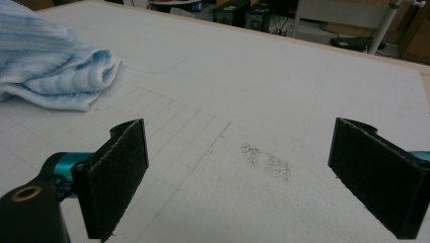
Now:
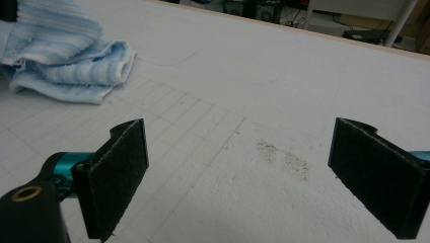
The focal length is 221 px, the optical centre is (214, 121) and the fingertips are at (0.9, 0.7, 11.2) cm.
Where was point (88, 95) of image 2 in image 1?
[74, 103]
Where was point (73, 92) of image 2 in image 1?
[59, 100]
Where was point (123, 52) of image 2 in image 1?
[107, 60]
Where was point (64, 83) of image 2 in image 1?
[48, 94]
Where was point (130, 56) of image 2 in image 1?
[114, 63]
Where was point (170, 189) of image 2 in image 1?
[156, 193]
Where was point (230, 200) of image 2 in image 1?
[214, 202]
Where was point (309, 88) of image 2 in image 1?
[292, 93]
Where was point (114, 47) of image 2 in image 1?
[96, 55]
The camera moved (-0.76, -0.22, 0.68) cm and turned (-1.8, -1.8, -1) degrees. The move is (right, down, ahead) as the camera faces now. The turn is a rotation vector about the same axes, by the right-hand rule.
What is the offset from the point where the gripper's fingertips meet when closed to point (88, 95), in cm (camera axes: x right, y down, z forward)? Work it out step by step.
In image 1: (74, 103)
Lens distortion: small
Without the rotation = (74, 103) rotated by (1.8, 1.8, 1) degrees = (84, 94)
Parallax in x = 84 - 88 = -4 px, too small to triangulate
Depth: about 25.1 cm
Right of the camera = (x - centre x) * depth / focal length = (88 - 214) * 25.1 / 221 = -14.3 cm
Down from the camera = (y - centre y) * depth / focal length = (95 - 121) * 25.1 / 221 = -3.0 cm
From the fingertips = (right, down, depth) - fingertips = (-14.3, -3.0, 25.1) - (0.9, 0.7, 11.2) = (-15.2, -3.7, 13.9) cm
Between the fingers? no
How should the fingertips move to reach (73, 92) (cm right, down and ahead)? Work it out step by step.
In image 1: (59, 100)
Lens distortion: small
Without the rotation = (59, 100) rotated by (1.8, 1.8, 1) degrees = (69, 91)
Parallax in x = 69 - 73 = -4 px, too small to triangulate
Depth: about 25.6 cm
Right of the camera: about -16.5 cm
Down from the camera: about -3.3 cm
From the fingertips = (right, down, depth) - fingertips = (-16.5, -3.3, 25.6) - (0.9, 0.7, 11.2) = (-17.4, -4.0, 14.4) cm
Between the fingers? no
